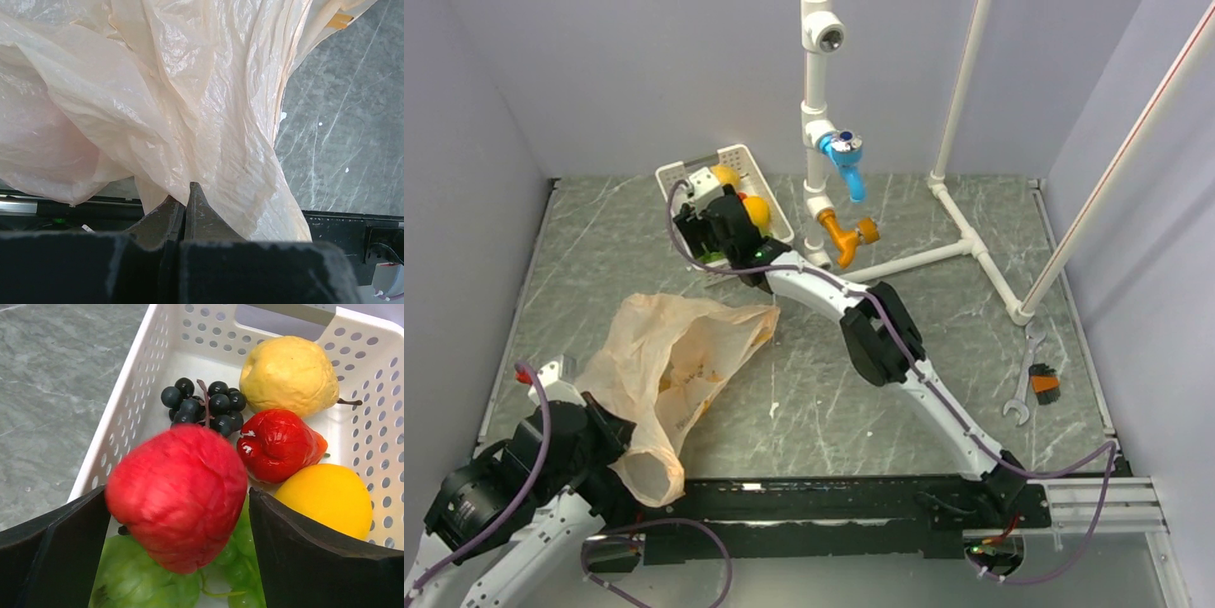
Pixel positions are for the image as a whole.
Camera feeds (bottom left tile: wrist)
What side-to-side motion aligns the claw with the orange fruit at 329,497 (centimetres)? Roughly is fine. Answer: 10 centimeters right.
Need to know: does aligning with the crumpled red fruit at 281,446 require a leftward move of the jaws? Answer: No.
How far does the white basket at 124,413 sit to either side of the jaws (centimetres)? Roughly is fine. Answer: 4 centimeters left.
Does the round green fruit at 130,580 appear on the left or right relative to the tool tip? Answer: Left.
Must the jaws be moved left so they line up with the yellow lemon at 287,372? Answer: No.
What distance along the pointing axis separates the jaws from the crumpled red fruit at 281,446 (centimetres)? Roughly is fine. Answer: 6 centimeters.
